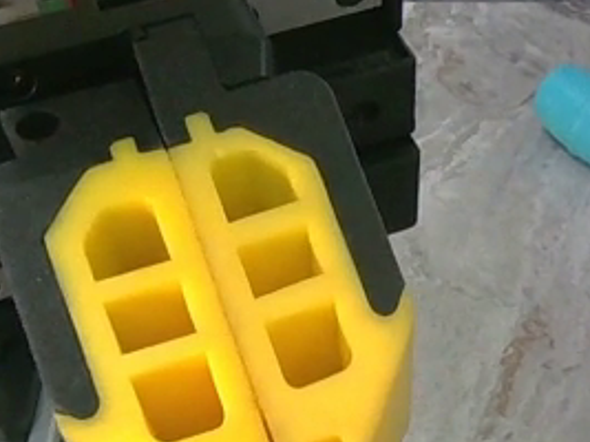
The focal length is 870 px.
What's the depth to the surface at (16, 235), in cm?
That's 12.2 centimetres.
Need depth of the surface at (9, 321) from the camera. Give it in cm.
The camera is 42.6 centimetres from the surface at (9, 321).
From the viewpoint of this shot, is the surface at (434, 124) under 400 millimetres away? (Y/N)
N
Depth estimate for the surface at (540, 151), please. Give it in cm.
Roughly 51.9 centimetres from the viewpoint.
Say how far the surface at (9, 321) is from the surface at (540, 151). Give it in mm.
~312 millimetres
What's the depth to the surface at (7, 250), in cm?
It's 12.1 centimetres away.
